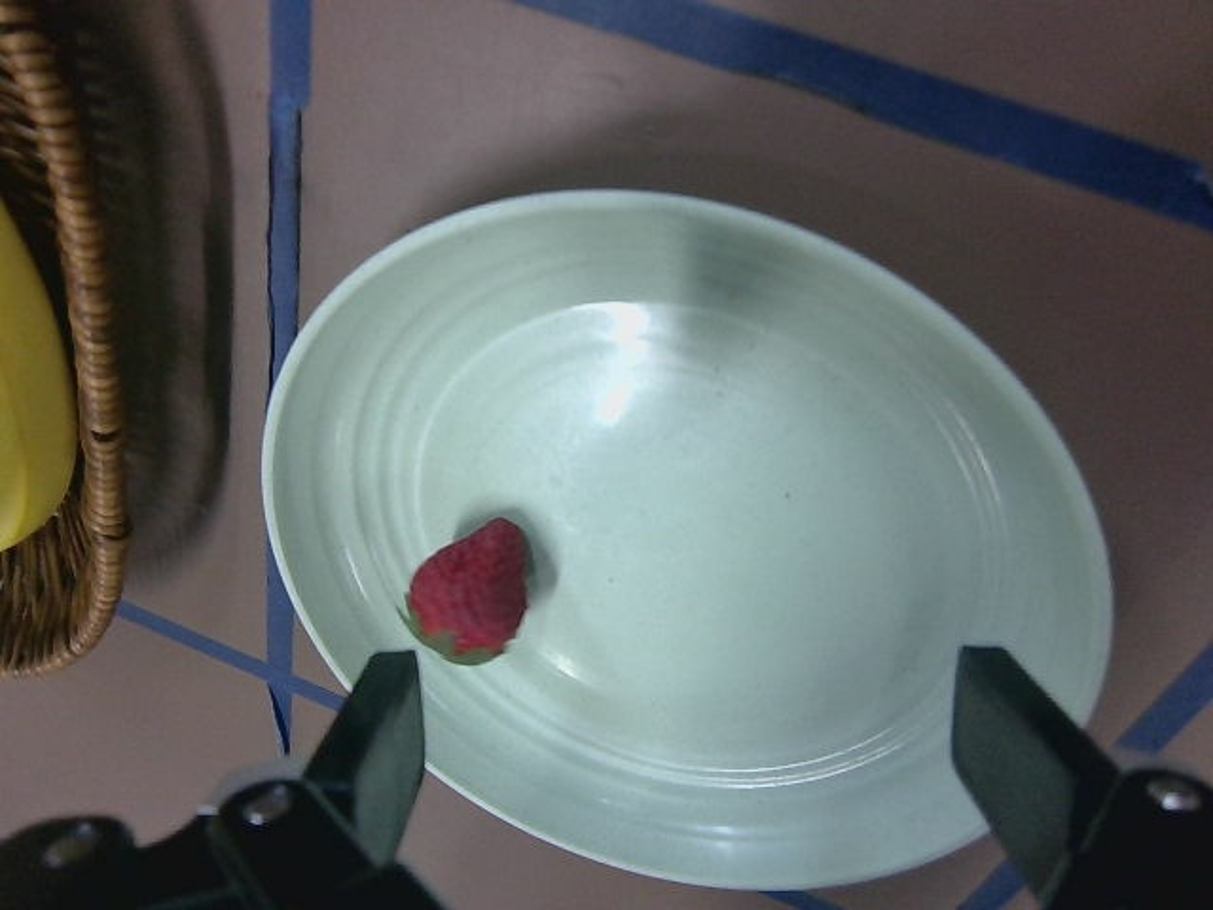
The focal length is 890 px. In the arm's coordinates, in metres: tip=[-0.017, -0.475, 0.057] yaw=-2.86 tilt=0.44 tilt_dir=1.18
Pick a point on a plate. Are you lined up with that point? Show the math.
Plate: at (785, 491)
Spot straight below the gripper: (743, 495)
Gap right in the picture ≈ 0.009 m
Gap up in the picture ≈ 0.003 m
Picture right, in the arm's axes = (cos(yaw), sin(yaw)) = (cos(-2.86), sin(-2.86)) = (-0.961, -0.278)
Picture up, in the arm's axes = (-sin(yaw), cos(yaw)) = (0.278, -0.961)
Move = gap right * picture right + gap up * picture up = 0.009 * (-0.961, -0.278) + 0.003 * (0.278, -0.961) = (-0.008, -0.005) m
New position = tip + move = (-0.017, -0.475) + (-0.008, -0.005) = (-0.025, -0.480) m
Length of the move = sqrt((-0.008)^2 + (-0.005)^2) = 0.009 m
Lined up (within 0.02 m)? 0.009 < 0.02, so yes
